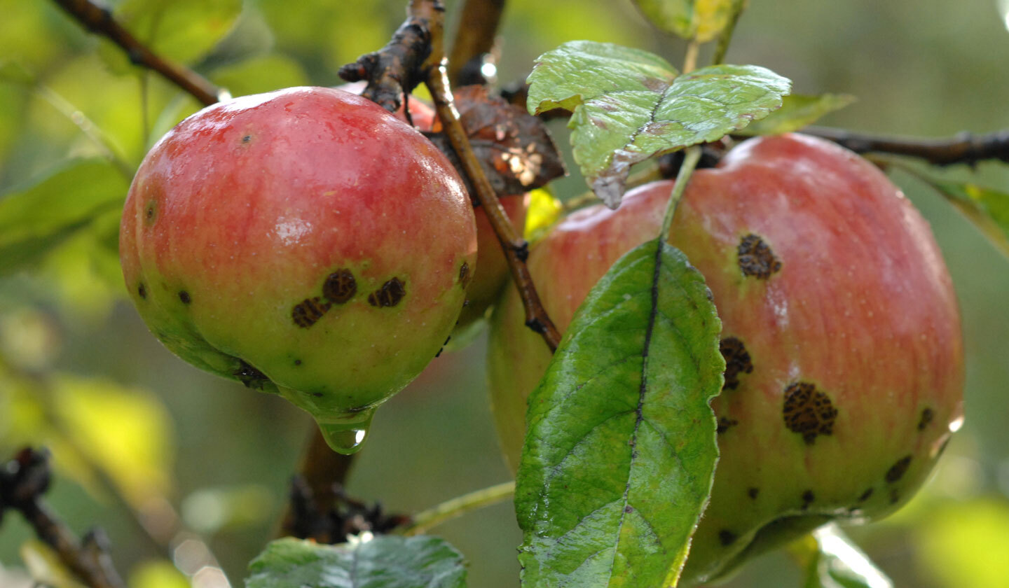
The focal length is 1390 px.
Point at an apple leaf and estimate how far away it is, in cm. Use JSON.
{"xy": [643, 106], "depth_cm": 22.9}
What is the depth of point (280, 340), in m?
0.233
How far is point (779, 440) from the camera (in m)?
0.268
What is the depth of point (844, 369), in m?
0.267
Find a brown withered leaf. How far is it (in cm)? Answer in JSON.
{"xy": [502, 142], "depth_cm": 28.2}
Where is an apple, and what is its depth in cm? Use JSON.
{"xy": [302, 248], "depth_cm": 22.8}
